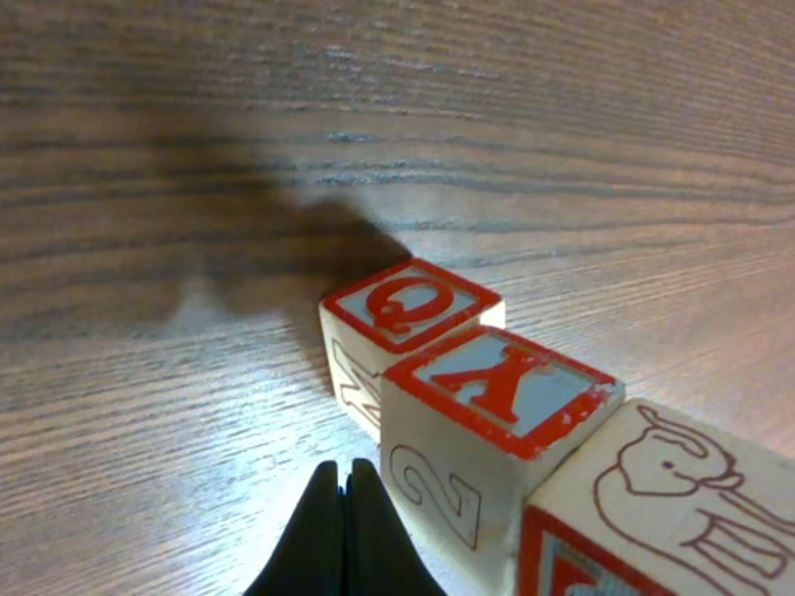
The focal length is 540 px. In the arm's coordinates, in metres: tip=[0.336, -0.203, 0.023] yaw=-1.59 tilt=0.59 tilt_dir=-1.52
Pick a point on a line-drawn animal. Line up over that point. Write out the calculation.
Line-drawn animal: at (729, 538)
Spot straight below the gripper: (257, 392)
Offset right in the picture ≈ 0.028 m
Offset up in the picture ≈ 0.014 m (measured in the arm's xy plane; from this camera angle, the point appears below the landing spot)
Picture right, in the arm's axes = (cos(yaw), sin(yaw)) = (cos(-1.59), sin(-1.59)) = (-0.019, -1.000)
Picture up, in the arm's axes = (-sin(yaw), cos(yaw)) = (1.000, -0.019)
Move = offset right × picture right + offset up × picture up = 0.028 × (-0.019, -1.000) + 0.014 × (1.000, -0.019) = (0.013, -0.028) m
Goal = tip + move = (0.336, -0.203) + (0.013, -0.028) = (0.349, -0.231) m
Length of the move = √(0.013² + (-0.028)²) = 0.031 m
Already lined up (within 0.02 m)? 0.031 ≥ 0.02, so no
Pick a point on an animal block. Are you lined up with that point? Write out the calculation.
Animal block: at (676, 512)
Spot straight below the gripper: (257, 392)
Offset right in the picture ≈ 0.027 m
Offset up in the picture ≈ 0.014 m (measured in the arm's xy plane; from this camera angle, the point appears below the landing spot)
Picture right, in the arm's axes = (cos(yaw), sin(yaw)) = (cos(-1.59), sin(-1.59)) = (-0.019, -1.000)
Picture up, in the arm's axes = (-sin(yaw), cos(yaw)) = (1.000, -0.019)
Move = offset right × picture right + offset up × picture up = 0.027 × (-0.019, -1.000) + 0.014 × (1.000, -0.019) = (0.013, -0.027) m
Goal = tip + move = (0.336, -0.203) + (0.013, -0.027) = (0.349, -0.230) m
Length of the move = √(0.013² + (-0.027)²) = 0.030 m
Lined up (within 0.02 m)? 0.030 ≥ 0.02, so no
